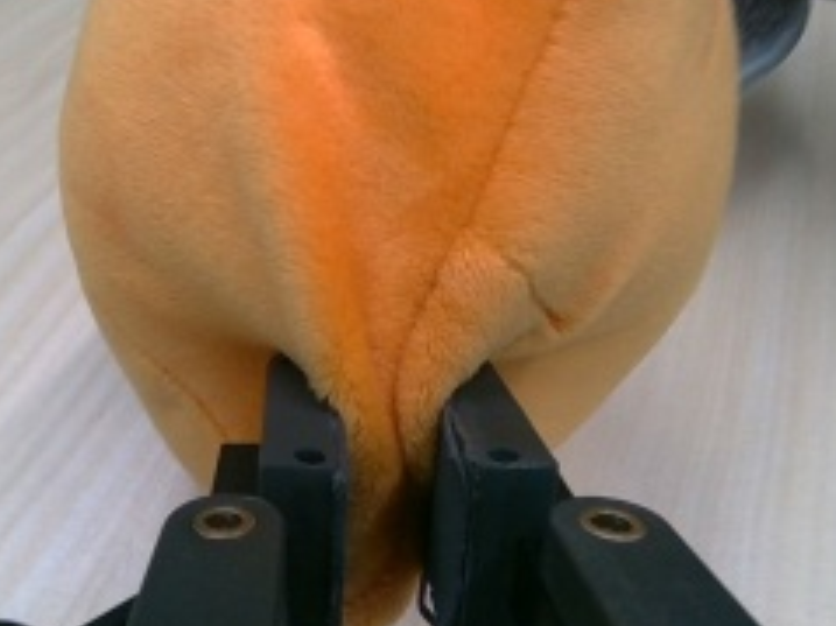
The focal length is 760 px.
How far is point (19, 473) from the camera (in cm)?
19.2
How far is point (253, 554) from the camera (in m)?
0.07
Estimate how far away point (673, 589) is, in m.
0.06
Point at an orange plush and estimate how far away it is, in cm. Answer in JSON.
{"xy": [397, 138], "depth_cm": 8.5}
